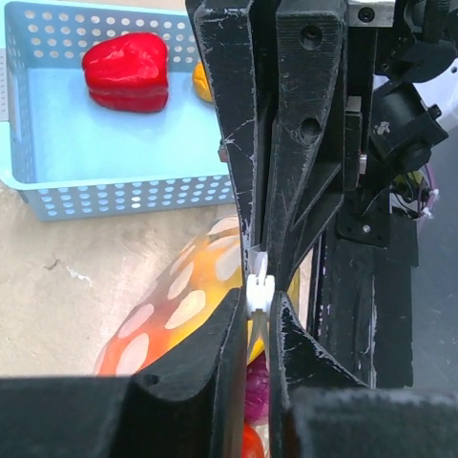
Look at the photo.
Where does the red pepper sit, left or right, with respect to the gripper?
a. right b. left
b.
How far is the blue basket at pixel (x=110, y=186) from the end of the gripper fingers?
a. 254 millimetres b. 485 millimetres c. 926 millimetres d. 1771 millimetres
a.
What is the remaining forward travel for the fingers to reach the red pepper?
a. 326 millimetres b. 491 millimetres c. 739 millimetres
a.
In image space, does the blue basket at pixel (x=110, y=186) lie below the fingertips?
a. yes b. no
b.
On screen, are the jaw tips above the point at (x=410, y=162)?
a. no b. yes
a.
